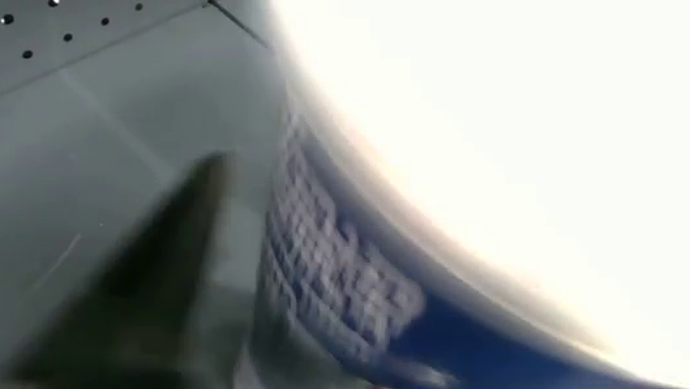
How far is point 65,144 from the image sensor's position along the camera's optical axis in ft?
0.763

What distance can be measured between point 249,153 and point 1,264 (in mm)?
133

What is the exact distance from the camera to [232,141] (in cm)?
26.1

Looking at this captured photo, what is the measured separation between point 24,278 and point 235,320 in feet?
0.321

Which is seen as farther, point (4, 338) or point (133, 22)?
point (133, 22)

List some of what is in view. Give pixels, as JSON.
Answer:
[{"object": "can", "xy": [361, 293]}]

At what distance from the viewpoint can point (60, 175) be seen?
0.732 feet

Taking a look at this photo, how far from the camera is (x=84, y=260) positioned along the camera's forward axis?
0.206 metres

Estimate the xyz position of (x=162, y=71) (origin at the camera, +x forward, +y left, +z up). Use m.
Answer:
(0.272, 0.116, 0.078)

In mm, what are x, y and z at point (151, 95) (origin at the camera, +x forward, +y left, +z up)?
(261, 118, 60)

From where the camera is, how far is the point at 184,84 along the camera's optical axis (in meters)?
0.272

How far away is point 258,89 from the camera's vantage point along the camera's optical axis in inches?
11.23

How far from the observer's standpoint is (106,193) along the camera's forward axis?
225 millimetres

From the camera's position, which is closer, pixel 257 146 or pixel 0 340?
pixel 0 340

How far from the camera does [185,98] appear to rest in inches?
10.49

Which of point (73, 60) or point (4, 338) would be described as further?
point (73, 60)

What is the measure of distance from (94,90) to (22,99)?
0.036 m
